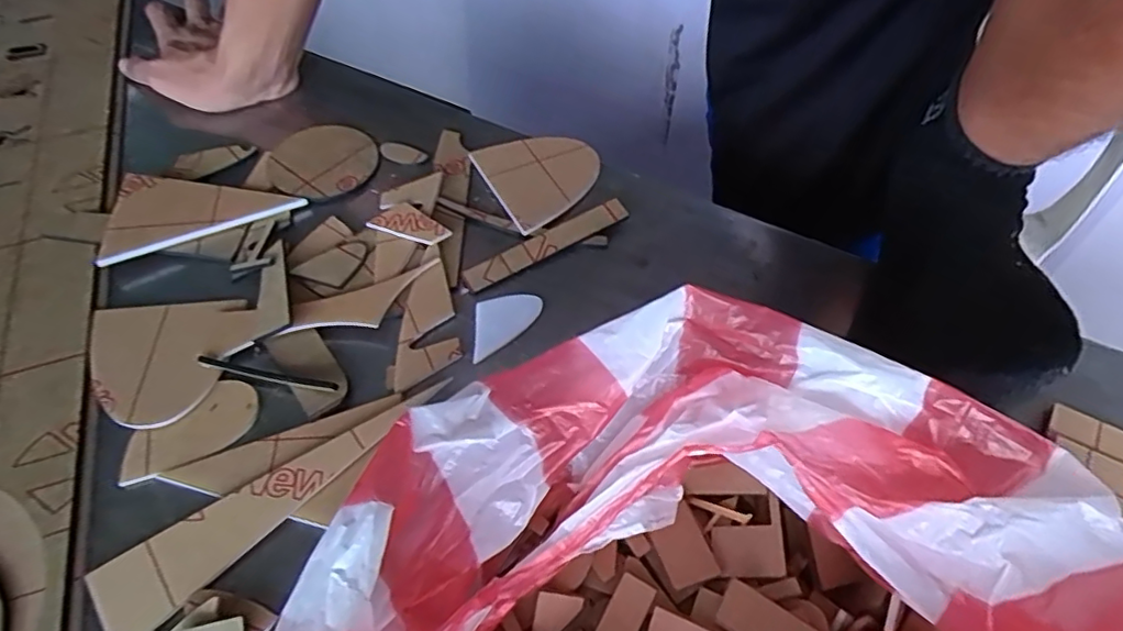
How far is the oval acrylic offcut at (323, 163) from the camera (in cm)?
42.8
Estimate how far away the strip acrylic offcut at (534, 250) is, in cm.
38.5
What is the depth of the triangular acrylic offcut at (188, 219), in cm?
38.8
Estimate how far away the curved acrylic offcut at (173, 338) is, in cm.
34.5
